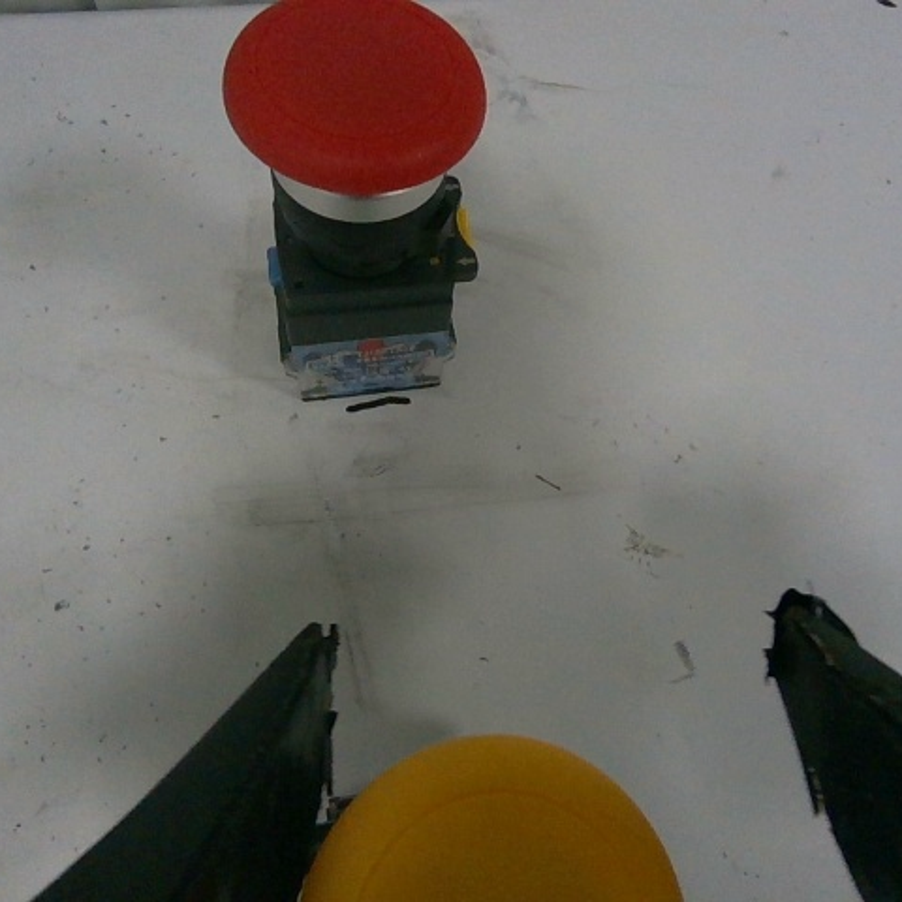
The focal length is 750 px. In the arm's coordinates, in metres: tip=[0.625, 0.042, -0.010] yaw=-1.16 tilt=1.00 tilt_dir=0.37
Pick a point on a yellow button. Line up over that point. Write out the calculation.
Yellow button: at (493, 827)
Spot straight below the gripper: (475, 696)
Error right in the picture ≈ -0.006 m (measured in the arm's xy plane; from this camera angle, the point appears right of the landing spot)
Error up in the picture ≈ -0.025 m
Picture right, in the arm's axes = (cos(yaw), sin(yaw)) = (cos(-1.16), sin(-1.16)) = (0.399, -0.917)
Picture up, in the arm's axes = (-sin(yaw), cos(yaw)) = (0.917, 0.399)
Move = error right · picture right + error up · picture up = -0.006 · (0.399, -0.917) + (-0.025) · (0.917, 0.399) = (-0.025, -0.004) m
New position = tip + move = (0.625, 0.042) + (-0.025, -0.004) = (0.600, 0.038) m
Length of the move = √((-0.025)² + (-0.004)²) = 0.025 m
Lined up already (within 0.02 m)? 0.025 ≥ 0.02, so no
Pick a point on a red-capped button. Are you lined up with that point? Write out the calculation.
Red-capped button: at (356, 96)
Spot straight below the gripper: (475, 696)
Error right in the picture ≈ -0.027 m
Error up in the picture ≈ 0.071 m
Picture right, in the arm's axes = (cos(yaw), sin(yaw)) = (cos(-1.16), sin(-1.16)) = (0.399, -0.917)
Picture up, in the arm's axes = (-sin(yaw), cos(yaw)) = (0.917, 0.399)
Move = error right · picture right + error up · picture up = -0.027 · (0.399, -0.917) + 0.071 · (0.917, 0.399) = (0.054, 0.053) m
New position = tip + move = (0.625, 0.042) + (0.054, 0.053) = (0.679, 0.095) m
Length of the move = √(0.054² + 0.053²) = 0.076 m
Lined up (within 0.02 m)? 0.076 ≥ 0.02, so no
